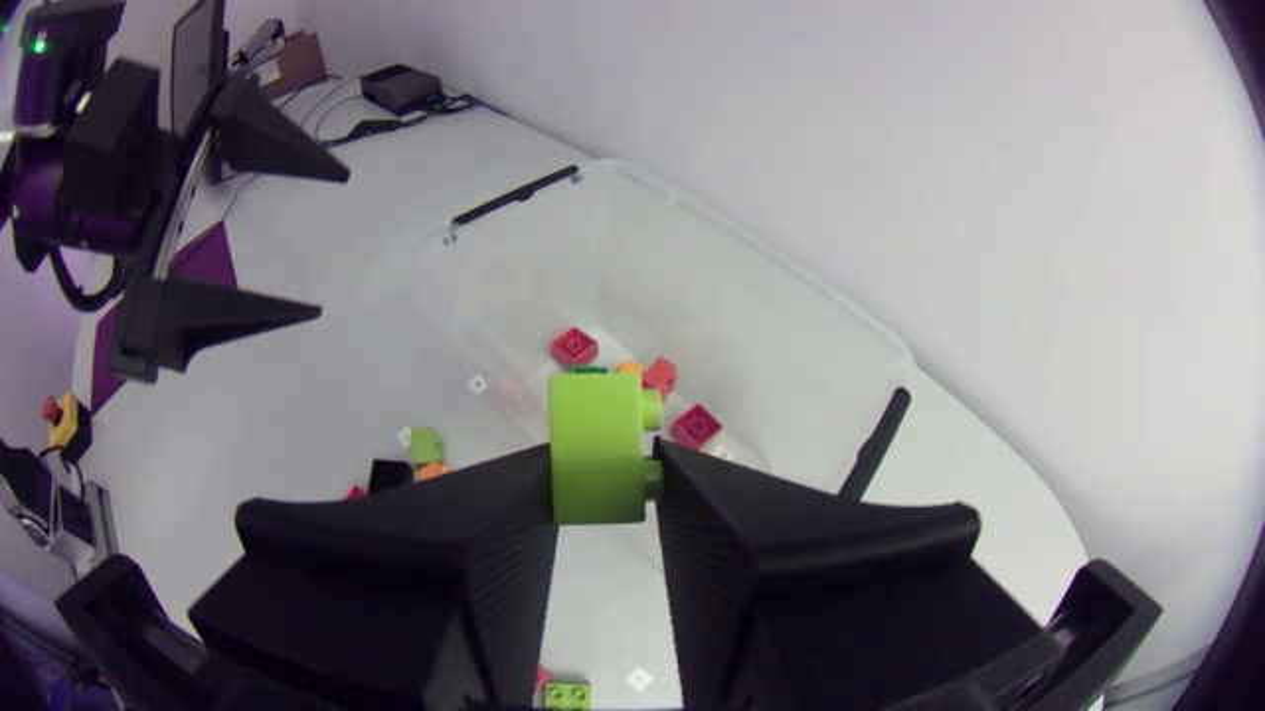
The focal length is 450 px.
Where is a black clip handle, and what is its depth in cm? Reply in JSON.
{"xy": [872, 445], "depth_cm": 19.2}
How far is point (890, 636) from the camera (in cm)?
3.2
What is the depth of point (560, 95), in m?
0.659
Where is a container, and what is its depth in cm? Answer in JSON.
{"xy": [793, 297], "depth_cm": 28.3}
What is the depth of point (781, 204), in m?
0.508
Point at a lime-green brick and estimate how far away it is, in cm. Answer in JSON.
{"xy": [590, 419], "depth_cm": 9.2}
